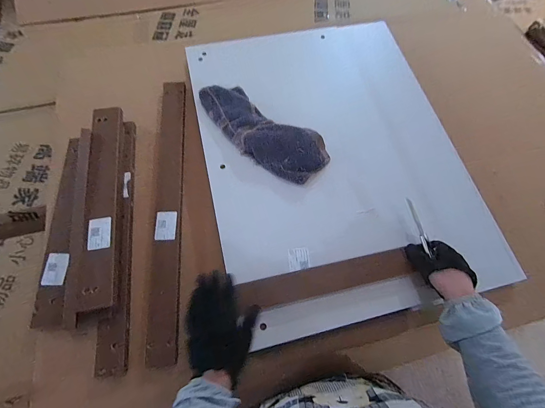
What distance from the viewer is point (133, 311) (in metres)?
0.519

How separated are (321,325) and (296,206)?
0.230 m

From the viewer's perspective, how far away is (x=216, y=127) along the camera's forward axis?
24.48 inches

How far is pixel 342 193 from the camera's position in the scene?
1.898 ft

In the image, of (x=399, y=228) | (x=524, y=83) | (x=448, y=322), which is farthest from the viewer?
(x=524, y=83)

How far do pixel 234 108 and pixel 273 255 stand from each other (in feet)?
1.054

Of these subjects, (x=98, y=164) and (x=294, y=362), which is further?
(x=98, y=164)

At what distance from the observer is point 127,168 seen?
0.619 metres

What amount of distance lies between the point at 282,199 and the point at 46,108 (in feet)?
1.972

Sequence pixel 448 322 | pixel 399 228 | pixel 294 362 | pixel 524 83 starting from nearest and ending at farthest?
1. pixel 448 322
2. pixel 294 362
3. pixel 399 228
4. pixel 524 83

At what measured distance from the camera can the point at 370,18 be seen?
1099mm

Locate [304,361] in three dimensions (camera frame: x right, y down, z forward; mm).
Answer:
(58, 281, 499)

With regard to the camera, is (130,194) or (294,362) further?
(130,194)

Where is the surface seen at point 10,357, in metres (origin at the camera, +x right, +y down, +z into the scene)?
(-0.464, 0.271, 0.495)

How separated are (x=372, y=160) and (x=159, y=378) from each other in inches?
23.34

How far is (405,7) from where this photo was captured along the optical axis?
102.1 cm

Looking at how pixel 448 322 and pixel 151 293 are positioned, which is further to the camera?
pixel 151 293

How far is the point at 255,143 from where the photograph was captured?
1.901ft

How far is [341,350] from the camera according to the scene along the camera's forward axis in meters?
0.522

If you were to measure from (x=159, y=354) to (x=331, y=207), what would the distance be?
419mm

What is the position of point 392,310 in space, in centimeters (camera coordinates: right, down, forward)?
(22.6, 19.9, 52.5)

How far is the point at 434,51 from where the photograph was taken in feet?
3.437

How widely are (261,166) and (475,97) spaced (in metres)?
0.938
